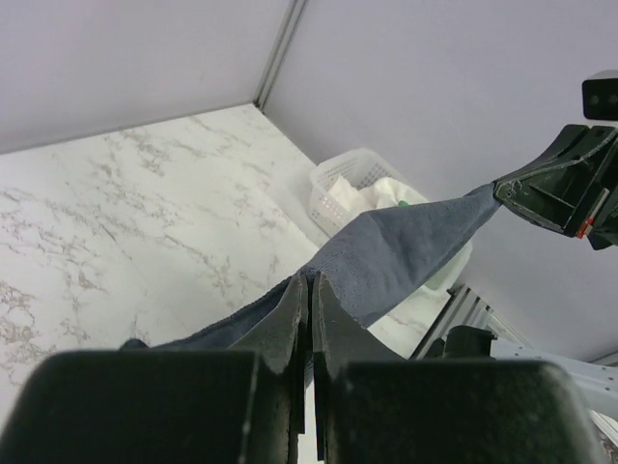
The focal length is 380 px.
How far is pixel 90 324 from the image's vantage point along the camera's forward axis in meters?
0.508

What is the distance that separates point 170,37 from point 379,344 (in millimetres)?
781

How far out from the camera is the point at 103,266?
56.4 centimetres

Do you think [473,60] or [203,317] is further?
[473,60]

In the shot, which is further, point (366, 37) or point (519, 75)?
point (366, 37)

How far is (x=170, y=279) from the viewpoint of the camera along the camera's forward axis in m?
0.598

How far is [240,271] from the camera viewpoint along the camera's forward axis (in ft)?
2.181

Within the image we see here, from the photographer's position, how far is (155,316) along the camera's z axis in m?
0.552

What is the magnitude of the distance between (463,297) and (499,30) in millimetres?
556

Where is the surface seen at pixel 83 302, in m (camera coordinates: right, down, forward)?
(-0.321, 0.095, 0.522)

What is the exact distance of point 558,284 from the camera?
79.6 cm

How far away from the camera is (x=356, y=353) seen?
0.075 meters

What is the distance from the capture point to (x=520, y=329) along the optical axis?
0.887 m

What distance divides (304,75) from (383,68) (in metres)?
0.218

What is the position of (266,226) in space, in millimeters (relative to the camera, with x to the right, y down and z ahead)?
(-97, -13, 755)

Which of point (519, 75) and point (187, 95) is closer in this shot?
point (519, 75)
